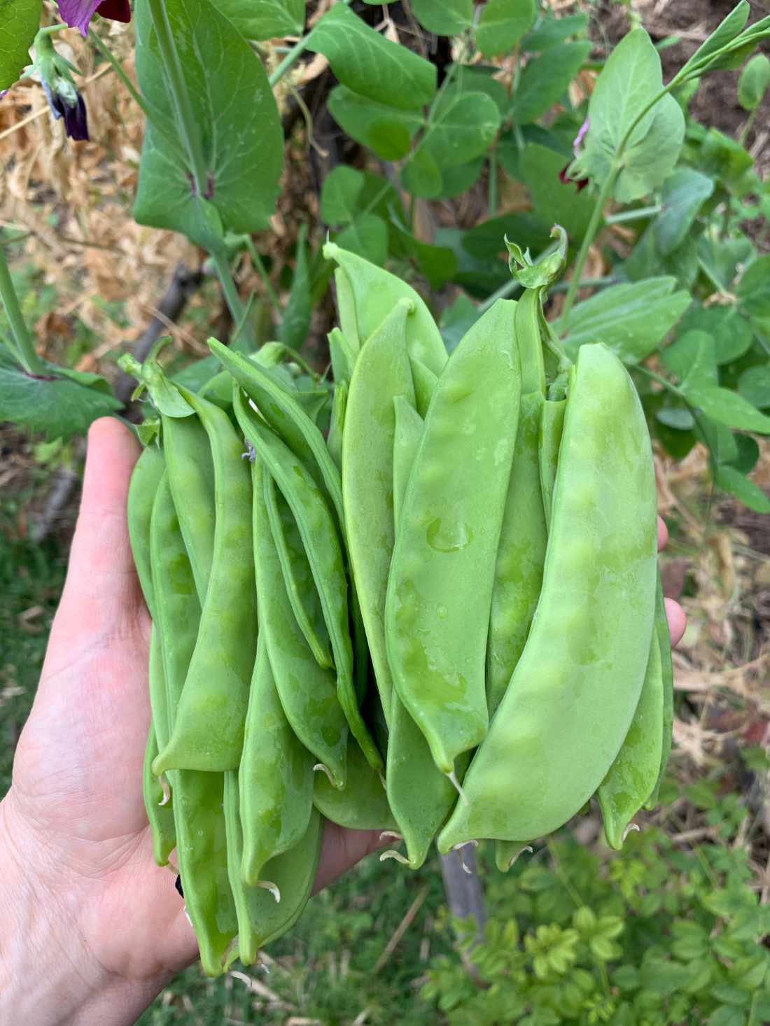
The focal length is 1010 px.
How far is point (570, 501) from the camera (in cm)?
27.0
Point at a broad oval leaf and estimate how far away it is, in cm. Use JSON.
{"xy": [626, 318], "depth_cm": 35.5}
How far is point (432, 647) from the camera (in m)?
0.267
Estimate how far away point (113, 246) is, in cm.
47.5
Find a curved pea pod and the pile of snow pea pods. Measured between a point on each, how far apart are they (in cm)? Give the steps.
Curved pea pod: pixel (574, 623), depth ≈ 26.4 cm
Pile of snow pea pods: pixel (392, 599), depth ≈ 26.9 cm
Difference across the image ≈ 4.8 cm
Depth difference = 26.9 − 26.4 = 0.5 cm
Straight-line distance = √(difference across the image² + depth difference²) = √(4.8² + 0.5²) = 4.8 cm
